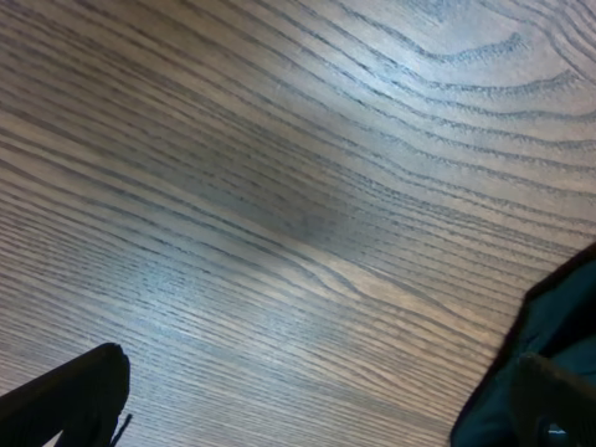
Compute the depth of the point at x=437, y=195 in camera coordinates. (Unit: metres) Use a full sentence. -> The z-distance from the camera to the point at x=437, y=195 is 0.185 meters.
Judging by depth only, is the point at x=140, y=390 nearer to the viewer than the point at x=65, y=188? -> No
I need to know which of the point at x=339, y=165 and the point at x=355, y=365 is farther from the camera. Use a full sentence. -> For the point at x=339, y=165 versus the point at x=355, y=365, the deeper object is the point at x=355, y=365.
